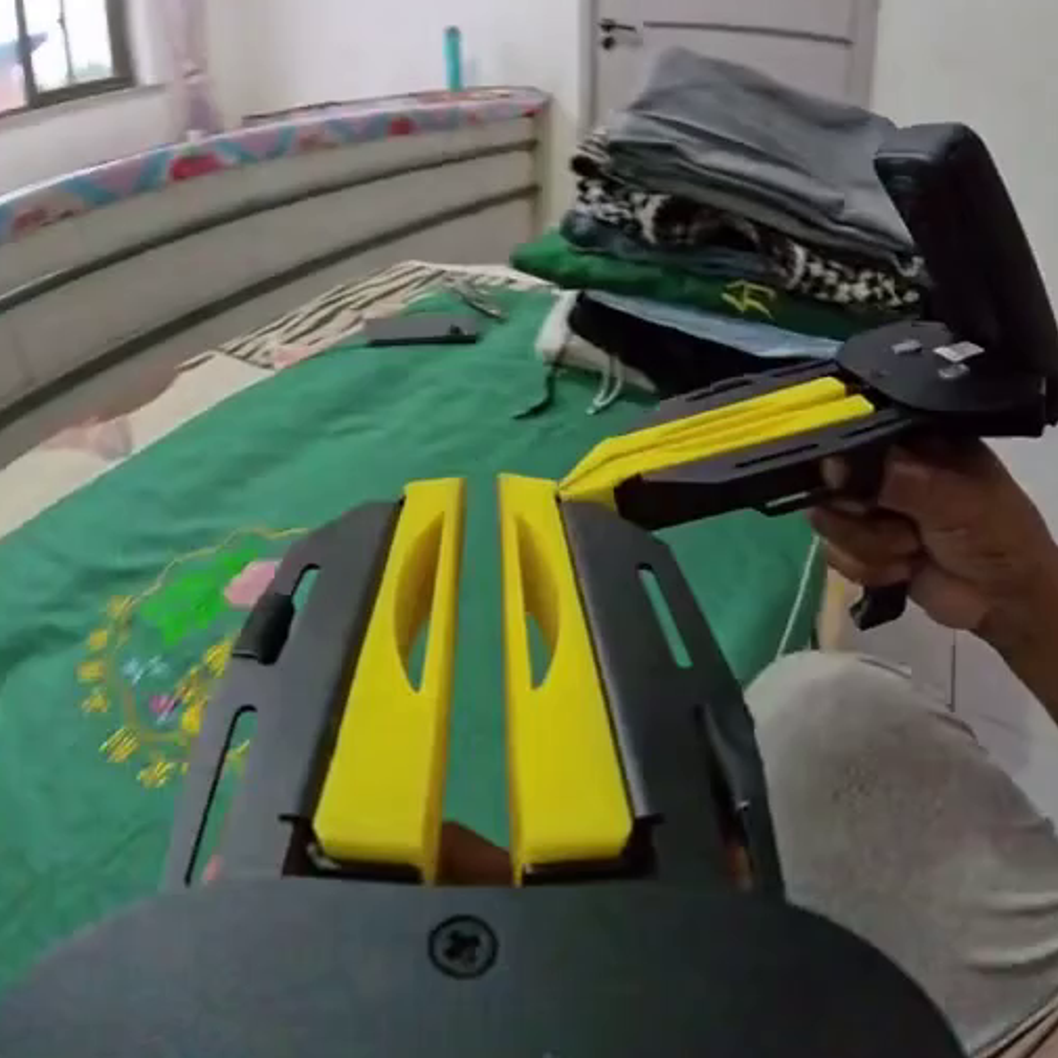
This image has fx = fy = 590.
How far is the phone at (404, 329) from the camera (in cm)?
99.0
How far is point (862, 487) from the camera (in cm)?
15.8
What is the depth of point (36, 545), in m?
0.55
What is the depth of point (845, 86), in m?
1.66
